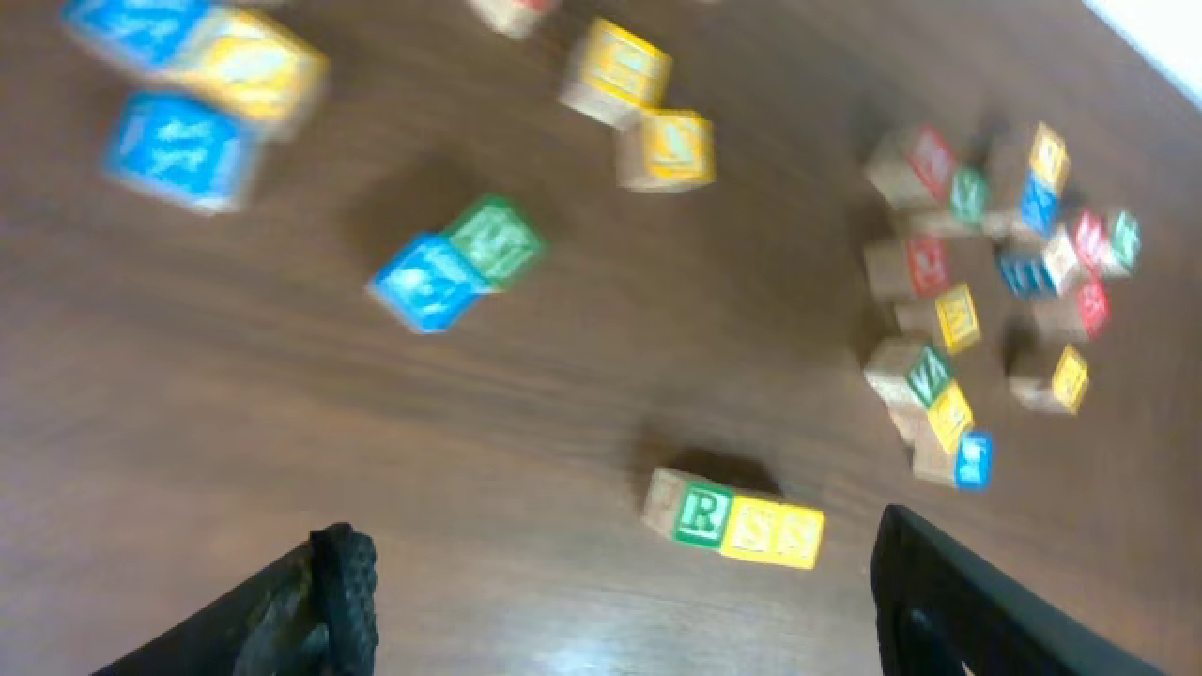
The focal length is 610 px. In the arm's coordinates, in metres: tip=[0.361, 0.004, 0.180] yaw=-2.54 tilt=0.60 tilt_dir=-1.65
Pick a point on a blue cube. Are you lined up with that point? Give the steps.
Blue cube: pixel (139, 30)
Going straight down, the gripper lands at: (430, 411)
Gap right in the picture ~ -0.100 m
Gap up in the picture ~ 0.135 m
Picture right, in the arm's axes = (cos(yaw), sin(yaw)) = (cos(-2.54), sin(-2.54)) = (-0.824, -0.566)
Picture up, in the arm's axes = (-sin(yaw), cos(yaw)) = (0.566, -0.824)
Move = gap right * picture right + gap up * picture up = -0.100 * (-0.824, -0.566) + 0.135 * (0.566, -0.824) = (0.159, -0.055) m
Goal = tip + move = (0.361, 0.004) + (0.159, -0.055) = (0.520, -0.051) m
Length of the move = sqrt(0.159**2 + (-0.055)**2) = 0.168 m
Lined up (within 0.02 m)? 0.168 >= 0.02, so no
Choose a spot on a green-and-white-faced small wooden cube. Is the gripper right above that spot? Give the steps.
Green-and-white-faced small wooden cube: pixel (494, 237)
Going straight down, the gripper lands at: (430, 411)
Gap right in the picture ~ 0.022 m
Gap up in the picture ~ 0.075 m
Picture right, in the arm's axes = (cos(yaw), sin(yaw)) = (cos(-2.54), sin(-2.54)) = (-0.824, -0.566)
Picture up, in the arm's axes = (-sin(yaw), cos(yaw)) = (0.566, -0.824)
Move = gap right * picture right + gap up * picture up = 0.022 * (-0.824, -0.566) + 0.075 * (0.566, -0.824) = (0.024, -0.074) m
Goal = tip + move = (0.361, 0.004) + (0.024, -0.074) = (0.385, -0.070) m
Length of the move = sqrt(0.024**2 + (-0.074)**2) = 0.078 m
Lined up (within 0.02 m)? 0.078 >= 0.02, so no
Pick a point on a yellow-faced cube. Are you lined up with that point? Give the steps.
Yellow-faced cube: pixel (248, 66)
Going straight down, the gripper lands at: (430, 411)
Gap right in the picture ~ -0.068 m
Gap up in the picture ~ 0.129 m
Picture right, in the arm's axes = (cos(yaw), sin(yaw)) = (cos(-2.54), sin(-2.54)) = (-0.824, -0.566)
Picture up, in the arm's axes = (-sin(yaw), cos(yaw)) = (0.566, -0.824)
Move = gap right * picture right + gap up * picture up = -0.068 * (-0.824, -0.566) + 0.129 * (0.566, -0.824) = (0.129, -0.068) m
Goal = tip + move = (0.361, 0.004) + (0.129, -0.068) = (0.490, -0.064) m
Length of the move = sqrt(0.129**2 + (-0.068)**2) = 0.146 m
Lined up (within 0.02 m)? 0.146 >= 0.02, so no
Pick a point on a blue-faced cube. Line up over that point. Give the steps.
Blue-faced cube: pixel (184, 147)
Going straight down, the gripper lands at: (430, 411)
Gap right in the picture ~ -0.087 m
Gap up in the picture ~ 0.099 m
Picture right, in the arm's axes = (cos(yaw), sin(yaw)) = (cos(-2.54), sin(-2.54)) = (-0.824, -0.566)
Picture up, in the arm's axes = (-sin(yaw), cos(yaw)) = (0.566, -0.824)
Move = gap right * picture right + gap up * picture up = -0.087 * (-0.824, -0.566) + 0.099 * (0.566, -0.824) = (0.128, -0.032) m
Goal = tip + move = (0.361, 0.004) + (0.128, -0.032) = (0.489, -0.028) m
Length of the move = sqrt(0.128**2 + (-0.032)**2) = 0.132 m
Lined up to begin with (within 0.02 m)? 0.132 >= 0.02, so no
